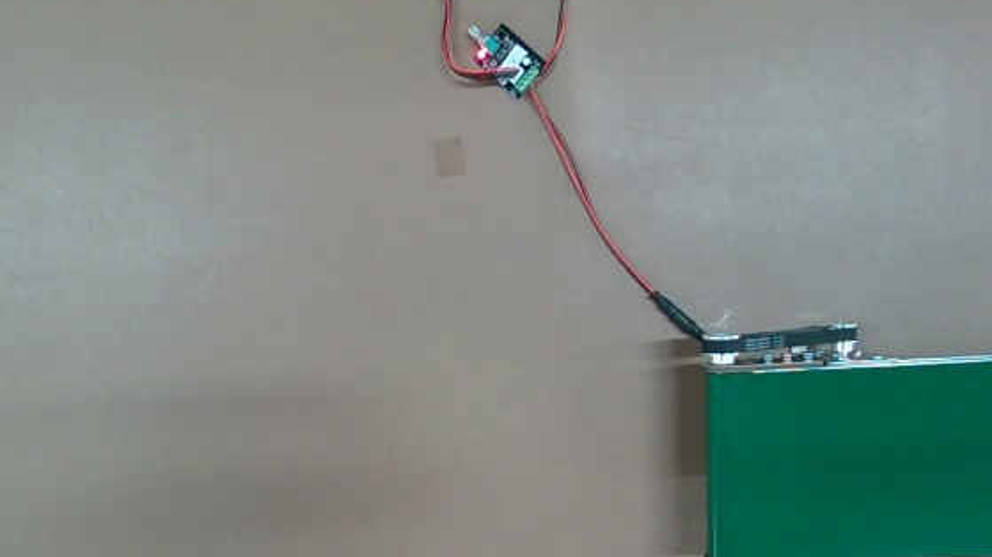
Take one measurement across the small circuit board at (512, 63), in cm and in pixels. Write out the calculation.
Physical size ≈ 6.6 cm
Endpoints: (476, 27), (534, 85)
Size in the image = √((534 - 476)² + (85 - 27)²) = 82 px
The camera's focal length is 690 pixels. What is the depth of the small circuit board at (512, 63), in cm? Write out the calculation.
Distance = focal length · physical size / size in the image = 690 · 6.6 / 82 = 55.5 cm
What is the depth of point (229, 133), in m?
0.570
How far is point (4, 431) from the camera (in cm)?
62.5
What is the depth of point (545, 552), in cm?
60.4
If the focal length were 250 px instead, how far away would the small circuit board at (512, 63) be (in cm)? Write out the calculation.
Distance = focal length · physical size / size in the image = 250 · 6.6 / 82 = 20.1 cm
